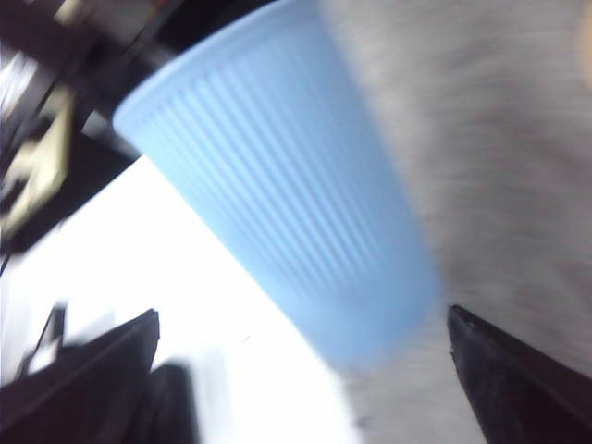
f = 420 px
Operator: Camera-wise, the point at (215, 263) or the point at (537, 427), which is closer?
Robot: point at (537, 427)
Operator: How much further from the camera does the point at (89, 233) appear to be than the point at (302, 104) in cm? Roughly is fine. Just the number.
Robot: 42
Operator: How far does the camera sit from the point at (455, 170) in cm? Roughly is fine. Just the number.
Robot: 27
Operator: Straight-line distance, the point at (455, 170) to the point at (550, 69) in cm? Roughly is fine. Just the number.
Robot: 8
Operator: Depth estimate for the point at (550, 69), please. Use cm. Roughly is fine. Just the number.
Robot: 26
Operator: what is distance of the point at (530, 83) to the camera
Use cm. Roughly is fine. Just the number.
Robot: 26
Operator: What's the distance between the point at (302, 104) and the point at (537, 427) in cm? Roughly is fine. Just the number.
Robot: 9
Operator: So how far is the point at (530, 83) from the point at (89, 233) in cm? Roughly is fine. Just the number.
Robot: 50
